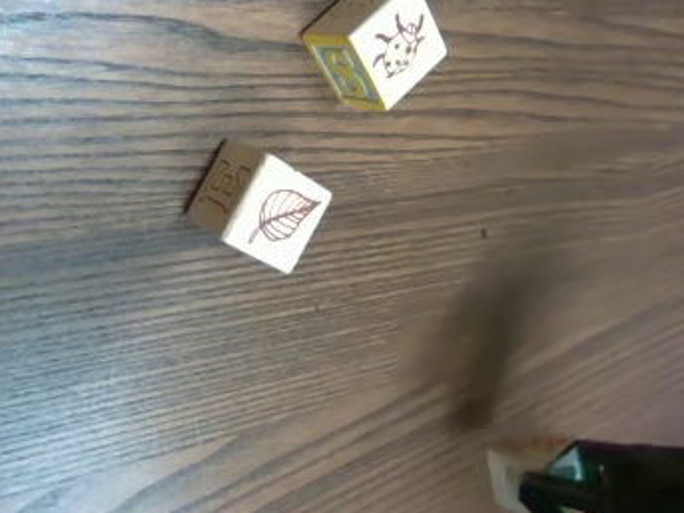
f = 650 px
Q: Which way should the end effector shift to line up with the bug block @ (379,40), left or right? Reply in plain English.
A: Looks like right.
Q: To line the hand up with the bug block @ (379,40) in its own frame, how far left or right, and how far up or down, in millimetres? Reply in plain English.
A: You'd move 34 mm right and 41 mm up.
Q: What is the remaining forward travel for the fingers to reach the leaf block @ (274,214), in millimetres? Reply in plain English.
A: Still 116 mm.
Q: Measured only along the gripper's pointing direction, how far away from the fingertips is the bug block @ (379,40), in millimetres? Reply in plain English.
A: Something like 141 mm.
